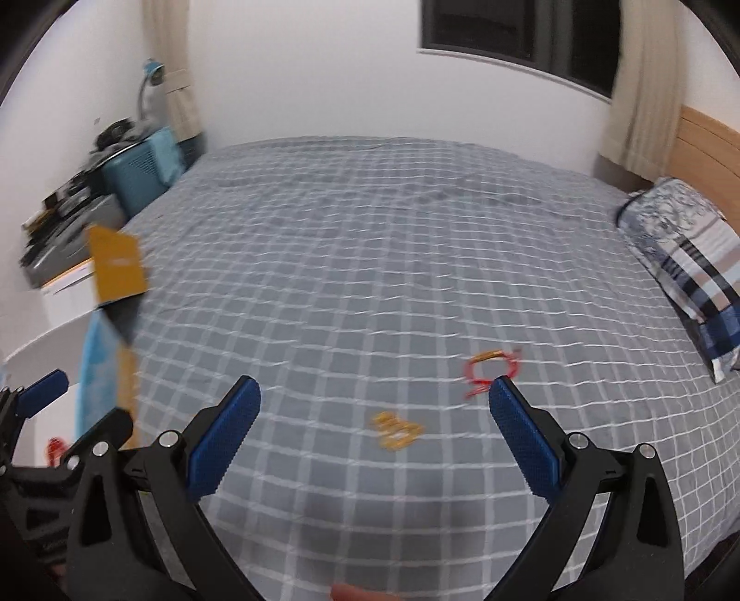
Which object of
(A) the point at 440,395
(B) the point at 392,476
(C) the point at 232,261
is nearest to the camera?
(B) the point at 392,476

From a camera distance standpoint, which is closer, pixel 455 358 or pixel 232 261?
pixel 455 358

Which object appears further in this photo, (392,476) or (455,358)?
(455,358)

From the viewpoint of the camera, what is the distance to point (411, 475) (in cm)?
25.4

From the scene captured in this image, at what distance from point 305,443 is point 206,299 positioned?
1.019 feet

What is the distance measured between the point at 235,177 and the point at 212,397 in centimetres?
80.7

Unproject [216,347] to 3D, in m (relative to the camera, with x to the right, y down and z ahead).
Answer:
(-0.232, 0.066, 0.359)

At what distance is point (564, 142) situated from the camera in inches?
32.32

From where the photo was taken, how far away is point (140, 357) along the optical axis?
0.331m

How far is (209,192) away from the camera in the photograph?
793 mm

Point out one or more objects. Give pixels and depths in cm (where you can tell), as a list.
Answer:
- bed [370,259]: 53.0 cm
- red cord [491,368]

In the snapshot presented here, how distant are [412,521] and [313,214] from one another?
0.647 meters

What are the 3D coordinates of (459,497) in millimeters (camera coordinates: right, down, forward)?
(83, 201, 233)

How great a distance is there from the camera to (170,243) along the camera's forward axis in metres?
0.583

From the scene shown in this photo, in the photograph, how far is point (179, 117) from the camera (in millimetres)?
784

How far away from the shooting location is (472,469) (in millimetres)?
255

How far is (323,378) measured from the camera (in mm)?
336

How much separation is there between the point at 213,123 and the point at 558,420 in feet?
4.908
